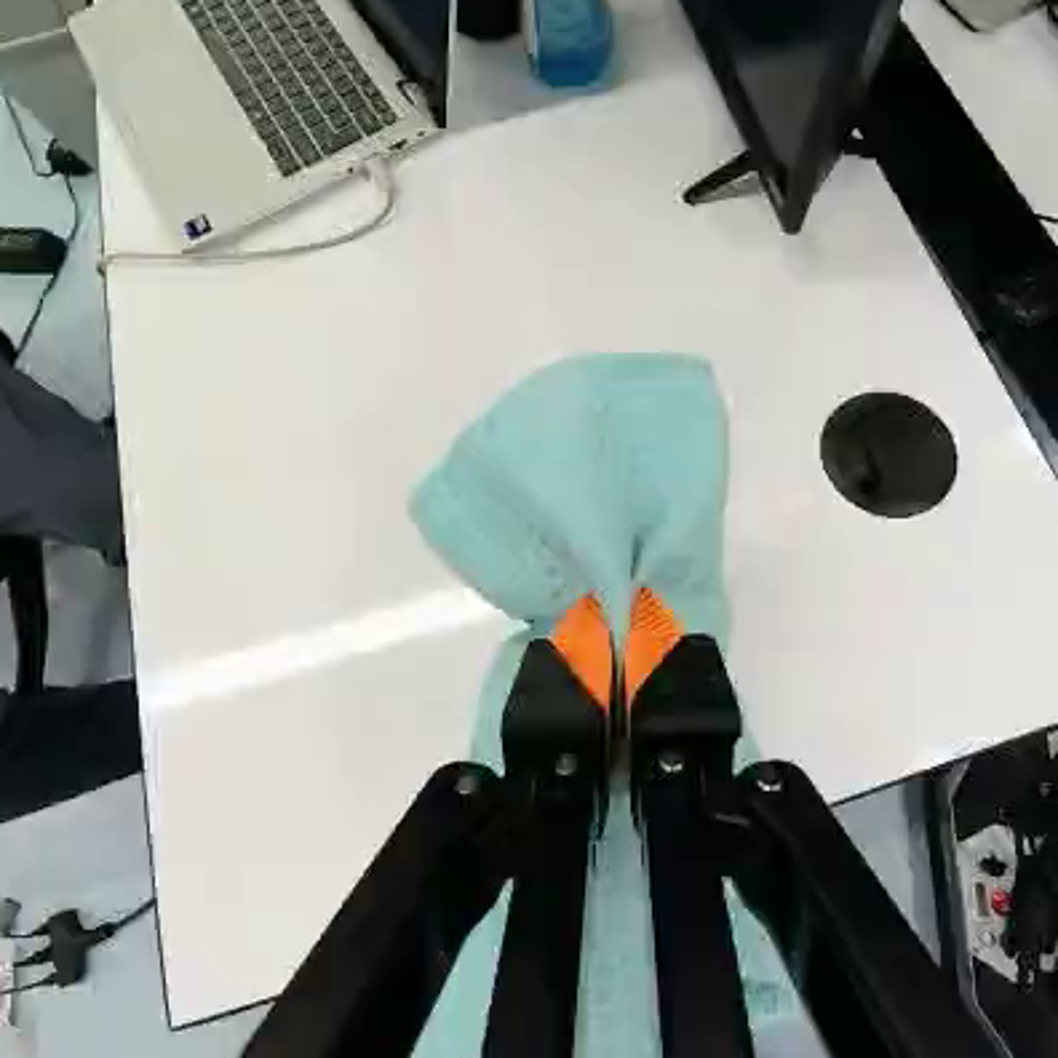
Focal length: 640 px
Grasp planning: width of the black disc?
3.5 in.
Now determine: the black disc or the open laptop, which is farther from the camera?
The open laptop.
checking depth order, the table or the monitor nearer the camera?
The monitor.
